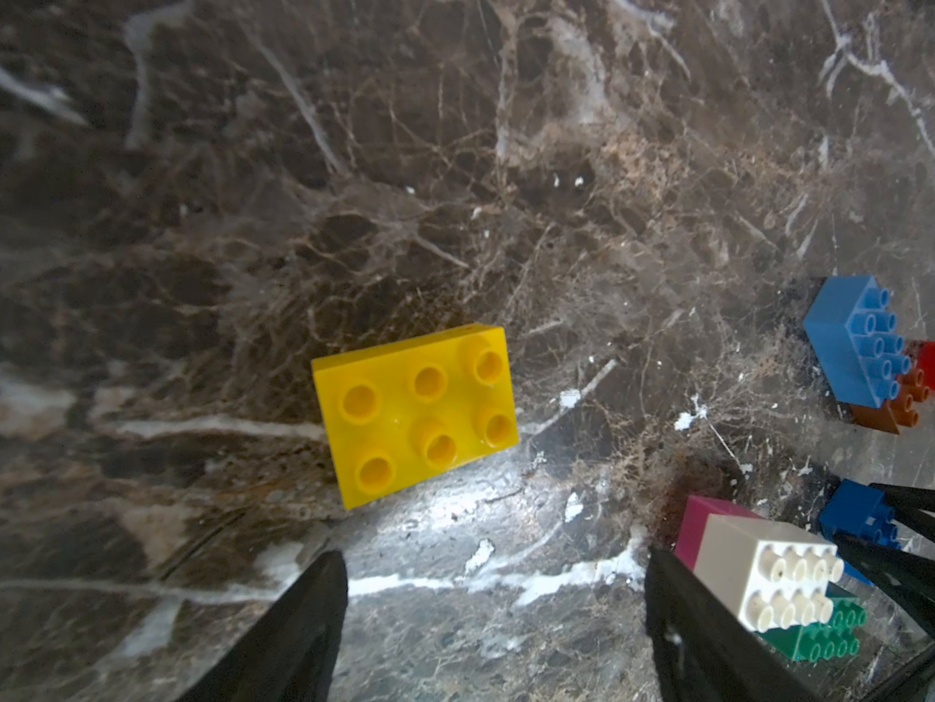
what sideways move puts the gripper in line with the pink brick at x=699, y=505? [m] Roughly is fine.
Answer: 0.09 m to the right to line up with the pink brick at x=699, y=505.
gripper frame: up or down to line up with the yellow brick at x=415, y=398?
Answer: For pointing at the yellow brick at x=415, y=398, the required vertical shift in the gripper's frame is up.
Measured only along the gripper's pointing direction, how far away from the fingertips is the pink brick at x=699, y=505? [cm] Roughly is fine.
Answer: 6 cm forward.
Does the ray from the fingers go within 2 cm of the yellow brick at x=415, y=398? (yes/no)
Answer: no
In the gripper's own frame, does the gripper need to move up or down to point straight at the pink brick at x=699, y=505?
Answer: For pointing at the pink brick at x=699, y=505, the required vertical shift in the tool frame is down.
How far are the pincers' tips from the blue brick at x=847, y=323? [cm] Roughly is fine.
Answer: Something like 20 cm.
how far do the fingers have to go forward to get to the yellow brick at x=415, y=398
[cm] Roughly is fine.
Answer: Approx. 2 cm.
